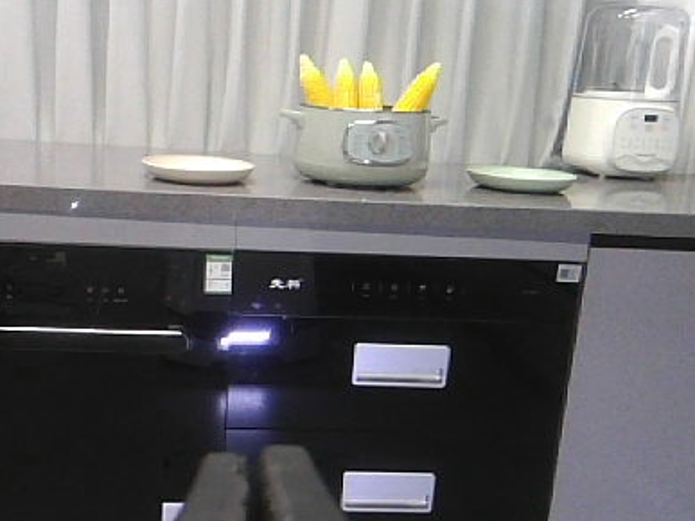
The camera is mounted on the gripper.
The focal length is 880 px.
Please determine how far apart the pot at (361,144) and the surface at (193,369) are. 0.47 meters
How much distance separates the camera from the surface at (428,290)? 1.49 meters
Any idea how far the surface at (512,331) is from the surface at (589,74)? 0.77 meters
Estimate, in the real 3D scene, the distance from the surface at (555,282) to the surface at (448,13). 0.76 meters
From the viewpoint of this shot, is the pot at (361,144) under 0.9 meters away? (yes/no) no
